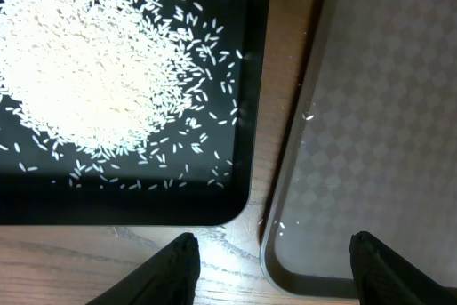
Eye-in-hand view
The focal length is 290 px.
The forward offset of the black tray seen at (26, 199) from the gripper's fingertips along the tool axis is 0.092 m.
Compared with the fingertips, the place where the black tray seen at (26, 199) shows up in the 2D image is higher.
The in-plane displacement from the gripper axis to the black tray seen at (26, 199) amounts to 0.172 m left and 0.050 m down.
